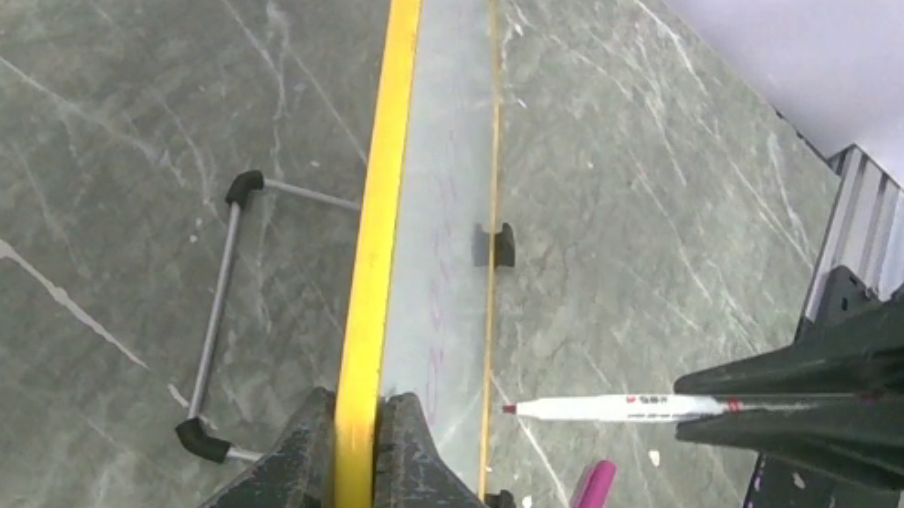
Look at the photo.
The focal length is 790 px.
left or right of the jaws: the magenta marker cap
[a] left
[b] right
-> b
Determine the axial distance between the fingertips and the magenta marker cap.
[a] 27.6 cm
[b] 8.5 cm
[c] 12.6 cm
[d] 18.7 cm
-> c
